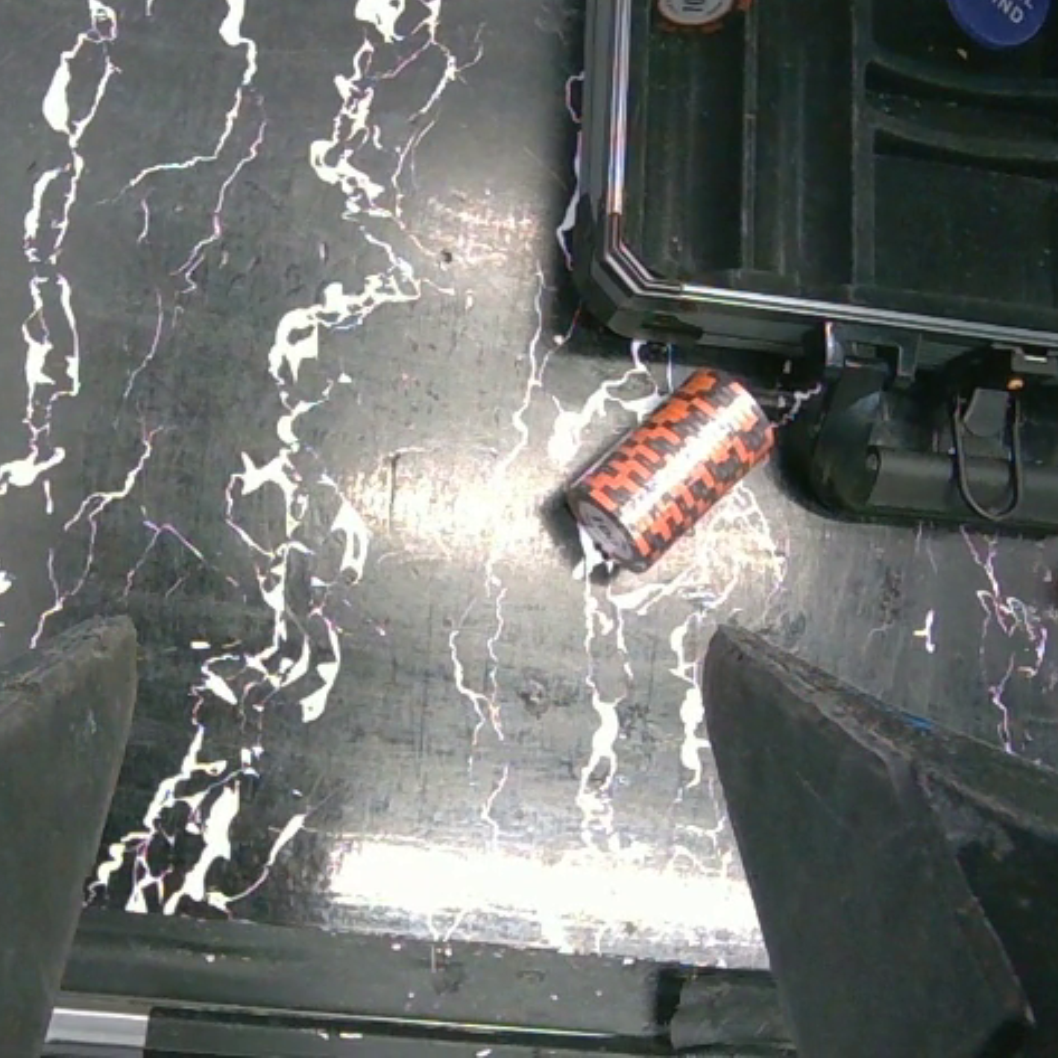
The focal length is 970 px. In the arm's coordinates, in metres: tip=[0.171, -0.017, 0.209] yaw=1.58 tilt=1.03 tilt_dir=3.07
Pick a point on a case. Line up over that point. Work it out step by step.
Case: pixel (1056, 229)
Spot straight below the gripper: (343, 661)
Error right in the picture ≈ 0.288 m
Error up in the picture ≈ 0.177 m
Picture right, in the arm's axes = (cos(yaw), sin(yaw)) = (cos(1.58), sin(1.58)) = (-0.009, 1.000)
Picture up, in the arm's axes = (-sin(yaw), cos(yaw)) = (-1.000, -0.009)
Move = error right × picture right + error up × picture up = 0.288 × (-0.009, 1.000) + 0.177 × (-1.000, -0.009) = (-0.180, 0.286) m
Target = tip + move = (0.171, -0.017) + (-0.180, 0.286) = (-0.009, 0.269) m
Distance to move = √((-0.180)² + 0.286²) = 0.338 m
Lined up to begin with (within 0.02 m)? 0.338 ≥ 0.02, so no
